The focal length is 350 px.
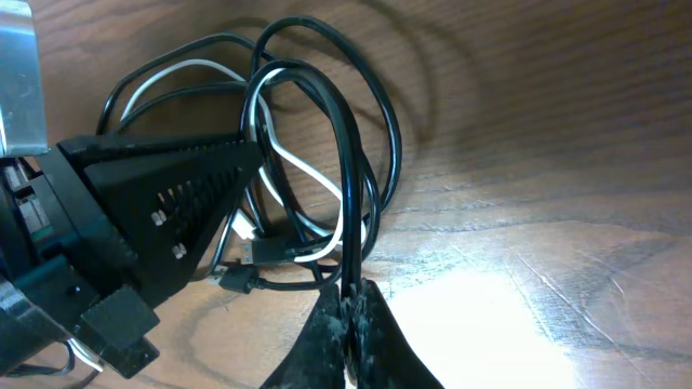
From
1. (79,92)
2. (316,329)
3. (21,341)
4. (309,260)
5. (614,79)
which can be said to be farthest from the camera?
(79,92)

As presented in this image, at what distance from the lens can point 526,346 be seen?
16.0 cm

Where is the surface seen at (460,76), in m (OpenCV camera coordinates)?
(0.054, -0.054, 0.162)

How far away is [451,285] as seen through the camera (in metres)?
0.17

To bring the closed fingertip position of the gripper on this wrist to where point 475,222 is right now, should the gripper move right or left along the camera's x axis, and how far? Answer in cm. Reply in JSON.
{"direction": "right", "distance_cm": 6.2}

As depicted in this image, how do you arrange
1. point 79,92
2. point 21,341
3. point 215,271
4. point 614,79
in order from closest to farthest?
point 21,341 → point 614,79 → point 215,271 → point 79,92

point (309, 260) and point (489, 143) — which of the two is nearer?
point (489, 143)

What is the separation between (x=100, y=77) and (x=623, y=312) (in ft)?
1.13

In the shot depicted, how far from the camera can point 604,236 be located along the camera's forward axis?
14.5 centimetres

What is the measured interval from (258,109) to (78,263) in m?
0.12

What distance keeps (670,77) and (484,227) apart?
89 millimetres

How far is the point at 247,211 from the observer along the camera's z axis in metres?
0.21

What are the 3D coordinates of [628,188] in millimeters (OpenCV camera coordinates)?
(115, -2, 140)

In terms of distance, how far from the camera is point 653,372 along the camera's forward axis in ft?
0.47

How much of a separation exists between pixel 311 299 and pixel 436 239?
0.265ft

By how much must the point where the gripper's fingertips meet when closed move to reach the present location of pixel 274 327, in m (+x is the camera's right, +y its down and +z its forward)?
(-0.042, 0.048, 0.120)

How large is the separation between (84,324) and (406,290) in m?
0.13

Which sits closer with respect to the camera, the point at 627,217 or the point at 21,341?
the point at 21,341

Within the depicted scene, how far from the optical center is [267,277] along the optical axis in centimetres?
21.4

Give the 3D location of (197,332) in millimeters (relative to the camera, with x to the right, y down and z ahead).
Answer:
(-100, 96, 241)

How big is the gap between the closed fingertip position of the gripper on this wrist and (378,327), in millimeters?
28

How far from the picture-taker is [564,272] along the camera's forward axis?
0.15 metres

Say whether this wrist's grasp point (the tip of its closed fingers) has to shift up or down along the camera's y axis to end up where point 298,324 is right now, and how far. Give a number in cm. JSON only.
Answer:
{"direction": "down", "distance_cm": 4.3}

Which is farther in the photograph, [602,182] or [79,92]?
[79,92]

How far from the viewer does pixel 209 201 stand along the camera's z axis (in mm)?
165

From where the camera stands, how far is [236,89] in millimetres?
210

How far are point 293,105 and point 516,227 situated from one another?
0.13m
